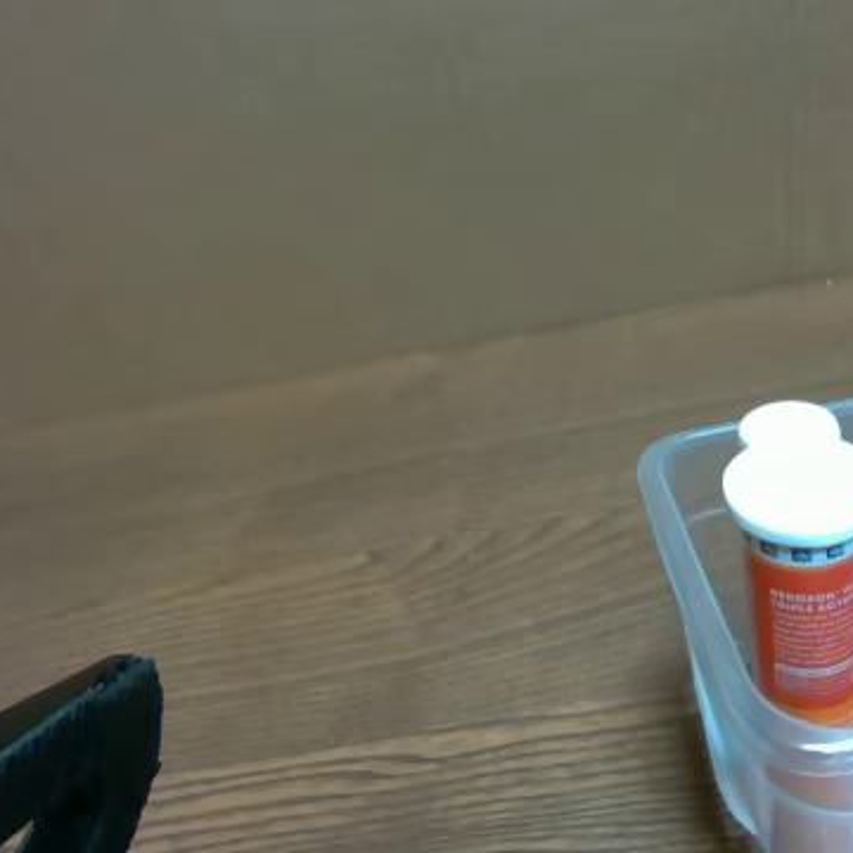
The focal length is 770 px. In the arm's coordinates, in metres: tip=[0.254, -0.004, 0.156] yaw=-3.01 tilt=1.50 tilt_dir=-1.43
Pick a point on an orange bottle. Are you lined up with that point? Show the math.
Orange bottle: pixel (804, 591)
Spot straight below the gripper: below the image
Gap right in the image ≈ 0.055 m
Gap up in the image ≈ 0.062 m
Image right, in the arm's axes = (cos(yaw), sin(yaw)) = (cos(-3.01), sin(-3.01)) = (-0.991, -0.131)
Image up, in the arm's axes = (-sin(yaw), cos(yaw)) = (0.131, -0.991)
Move = gap right × image right + gap up × image up = 0.055 × (-0.991, -0.131) + 0.062 × (0.131, -0.991) = (-0.046, -0.069) m
New position = tip + move = (0.254, -0.004) + (-0.046, -0.069) = (0.208, -0.073) m
Distance to move = √((-0.046)² + (-0.069)²) = 0.083 m
Lined up (within 0.02 m)? 0.083 ≥ 0.02, so no
